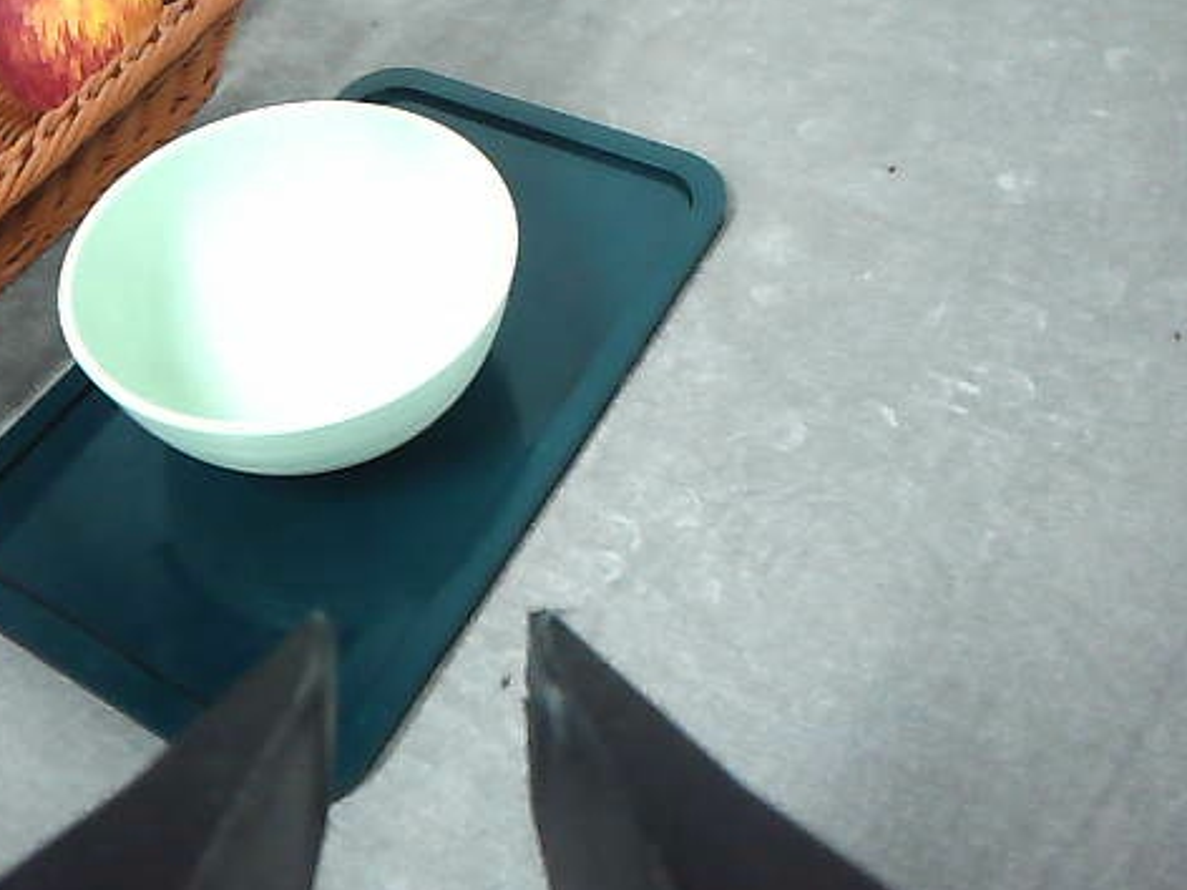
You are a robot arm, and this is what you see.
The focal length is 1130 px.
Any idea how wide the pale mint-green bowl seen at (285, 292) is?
I'd say 126 mm.
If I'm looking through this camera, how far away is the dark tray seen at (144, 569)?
Somewhere near 339 mm.
